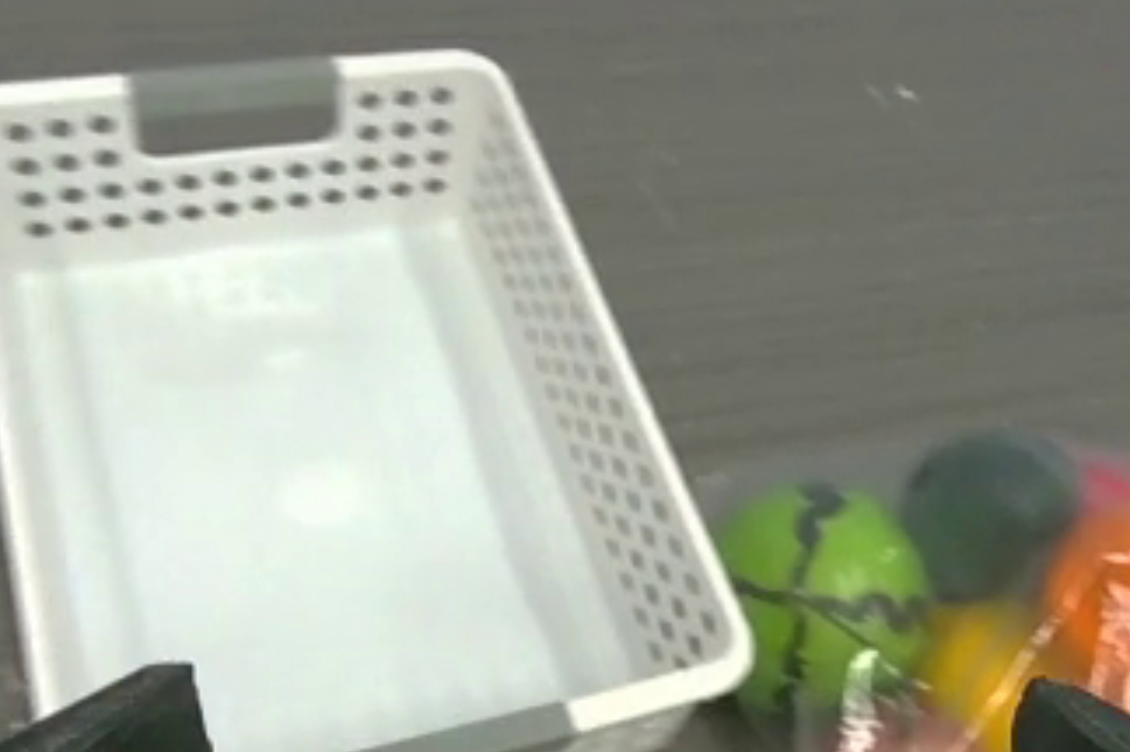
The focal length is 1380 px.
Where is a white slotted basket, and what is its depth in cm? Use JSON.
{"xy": [327, 442], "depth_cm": 53.4}
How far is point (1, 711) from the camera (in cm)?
45.6
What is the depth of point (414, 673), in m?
0.489
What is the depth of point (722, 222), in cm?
64.6
